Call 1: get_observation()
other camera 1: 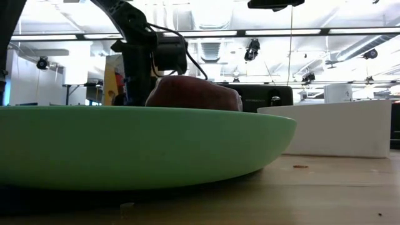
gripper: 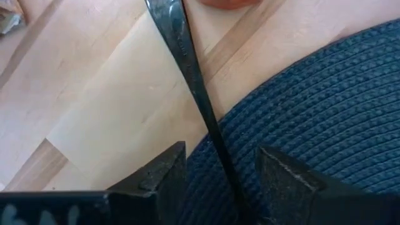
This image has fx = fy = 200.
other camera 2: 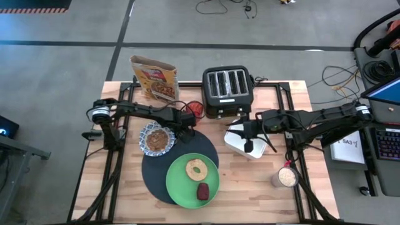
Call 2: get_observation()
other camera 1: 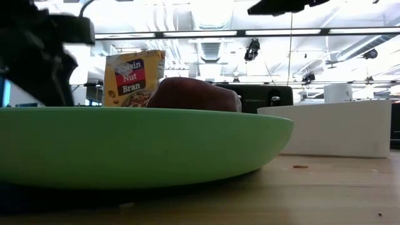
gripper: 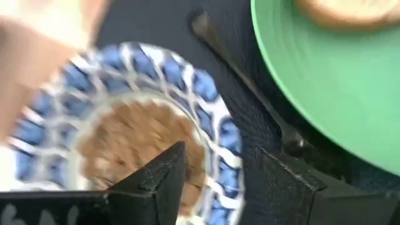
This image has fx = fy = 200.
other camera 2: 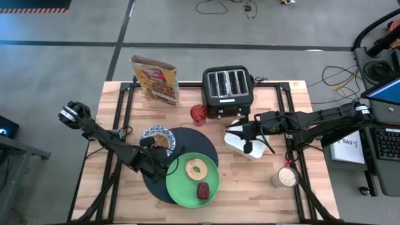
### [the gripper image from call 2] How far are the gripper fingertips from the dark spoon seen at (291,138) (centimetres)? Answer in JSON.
{"answer_cm": 7.3}

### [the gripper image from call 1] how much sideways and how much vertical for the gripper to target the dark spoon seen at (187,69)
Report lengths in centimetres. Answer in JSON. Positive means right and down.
{"right_cm": -1.9, "down_cm": -4.0}

